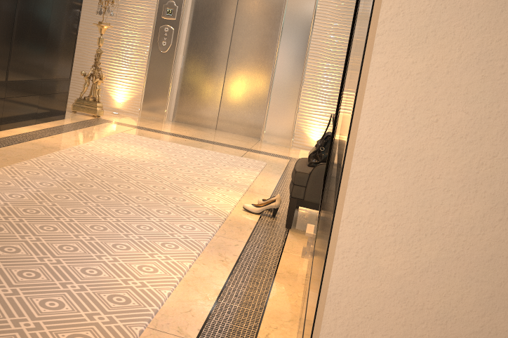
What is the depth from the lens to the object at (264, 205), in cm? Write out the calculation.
Edges: (243, 208), (280, 198)
Actual span across the view ~ 24.8 cm
Span in pixels = sqrt((280 - 243)**2 + (208 - 198)**2) = 38 px
Focal length ~ 620 px
Depth = focal length * actual span / span in pixels = 620 * 24.8 / 38 = 404.6 cm
